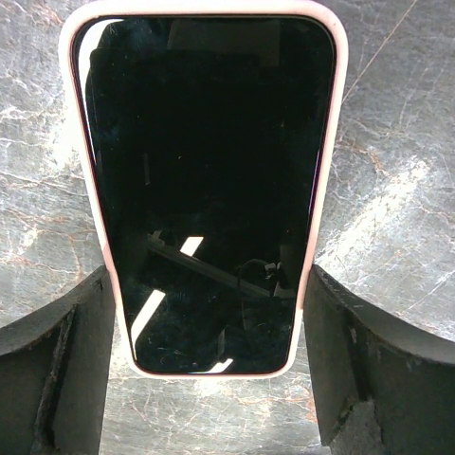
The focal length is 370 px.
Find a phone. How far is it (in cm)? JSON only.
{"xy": [205, 101], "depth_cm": 10.6}
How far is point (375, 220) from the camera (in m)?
0.137
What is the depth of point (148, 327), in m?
0.152
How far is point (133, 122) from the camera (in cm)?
10.9
